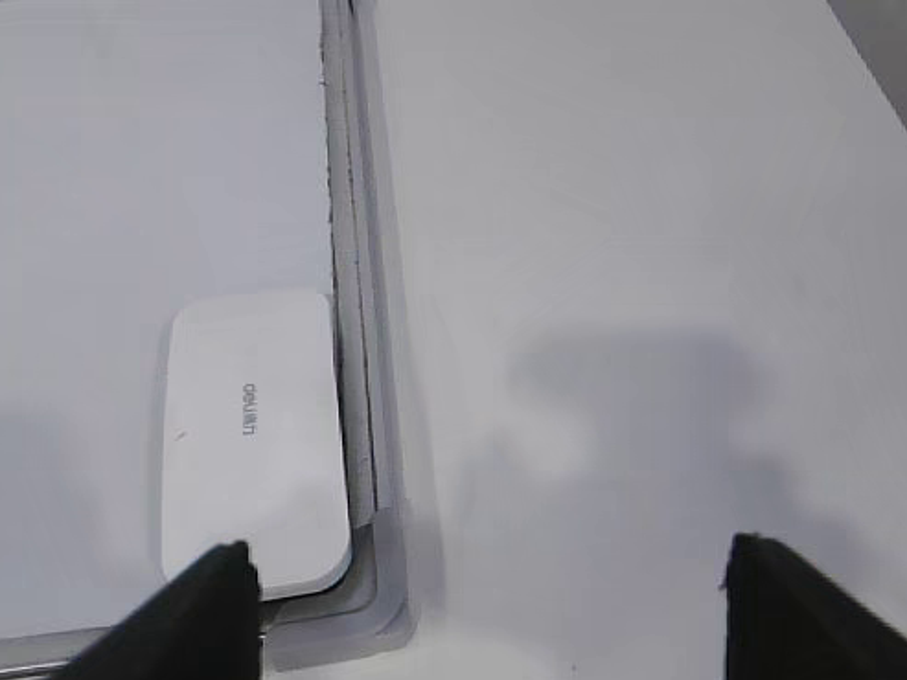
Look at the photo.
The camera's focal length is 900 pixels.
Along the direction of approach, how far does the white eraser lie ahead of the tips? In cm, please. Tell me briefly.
17.9 centimeters from the fingertips.

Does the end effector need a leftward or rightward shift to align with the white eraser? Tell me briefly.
My answer: left.

